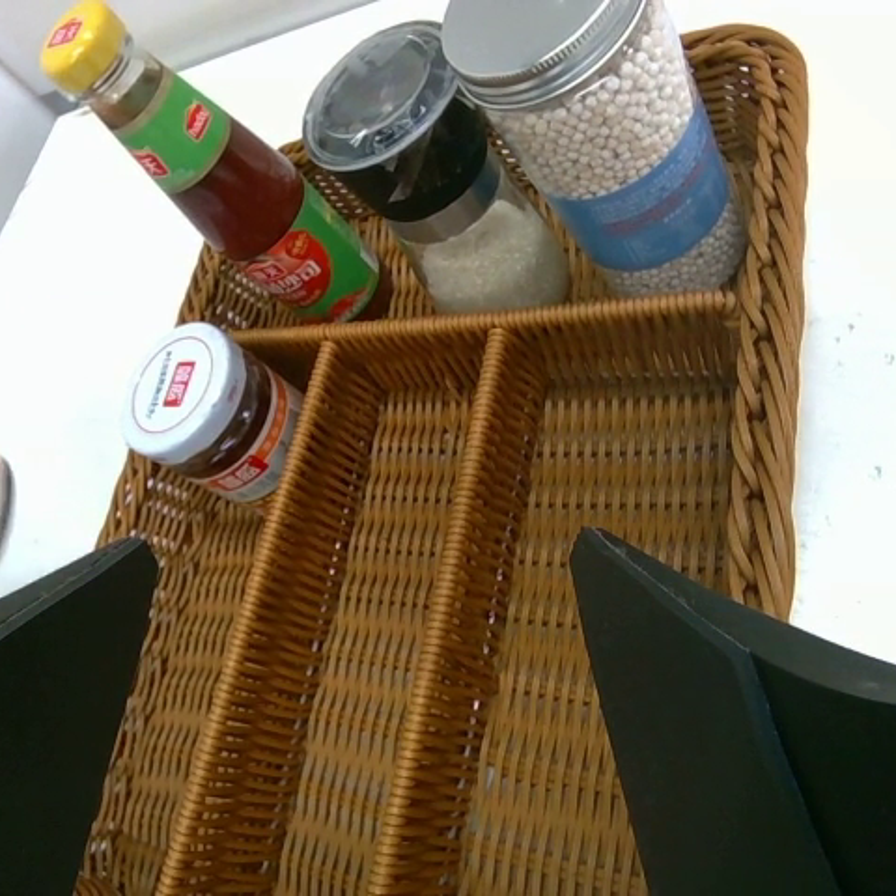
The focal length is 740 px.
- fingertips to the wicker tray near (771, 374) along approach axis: 3.1 inches.
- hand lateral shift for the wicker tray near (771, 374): Right by 4.8 inches.
